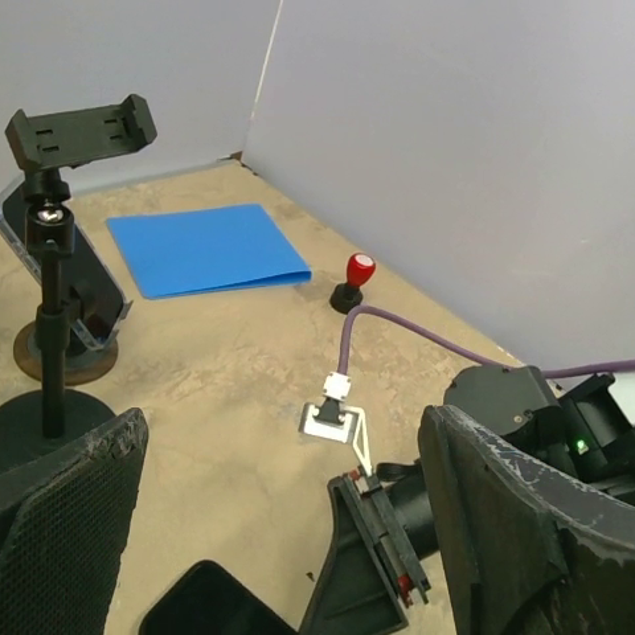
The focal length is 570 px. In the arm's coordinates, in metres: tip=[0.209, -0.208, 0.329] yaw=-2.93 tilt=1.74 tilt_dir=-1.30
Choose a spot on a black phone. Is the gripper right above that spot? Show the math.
Black phone: pixel (209, 607)
Going straight down, the gripper lands: below the image
Gap right in the image ≈ 0.020 m
Gap up in the image ≈ 0.097 m
Image right, in the arm's axes = (cos(yaw), sin(yaw)) = (cos(-2.93), sin(-2.93)) = (-0.978, -0.210)
Image up, in the arm's axes = (-sin(yaw), cos(yaw)) = (0.210, -0.978)
Move = gap right · image right + gap up · image up = 0.020 · (-0.978, -0.210) + 0.097 · (0.210, -0.978) = (0.001, -0.099) m
Goal = tip + move = (0.209, -0.208) + (0.001, -0.099) = (0.210, -0.307) m
Length of the move = √(0.001² + (-0.099)²) = 0.099 m
Lined up (within 0.02 m)? 0.099 ≥ 0.02, so no
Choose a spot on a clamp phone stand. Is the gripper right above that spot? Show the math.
Clamp phone stand: pixel (65, 139)
Going straight down, the gripper lands: below the image
Gap right in the image ≈ -0.126 m
Gap up in the image ≈ 0.197 m
Image right, in the arm's axes = (cos(yaw), sin(yaw)) = (cos(-2.93), sin(-2.93)) = (-0.978, -0.210)
Image up, in the arm's axes = (-sin(yaw), cos(yaw)) = (0.210, -0.978)
Move = gap right · image right + gap up · image up = -0.126 · (-0.978, -0.210) + 0.197 · (0.210, -0.978) = (0.165, -0.166) m
Goal = tip + move = (0.209, -0.208) + (0.165, -0.166) = (0.374, -0.374) m
Length of the move = √(0.165² + (-0.166)²) = 0.234 m
Lined up (within 0.02 m)? 0.234 ≥ 0.02, so no
